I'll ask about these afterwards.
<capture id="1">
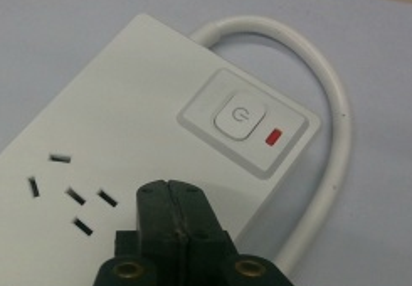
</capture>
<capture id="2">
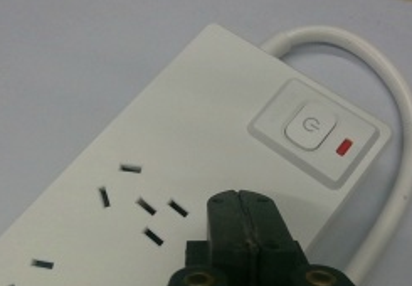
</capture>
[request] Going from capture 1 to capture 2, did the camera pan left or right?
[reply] left
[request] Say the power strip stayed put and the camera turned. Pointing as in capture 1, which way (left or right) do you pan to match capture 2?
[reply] left
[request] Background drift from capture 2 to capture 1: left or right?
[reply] left
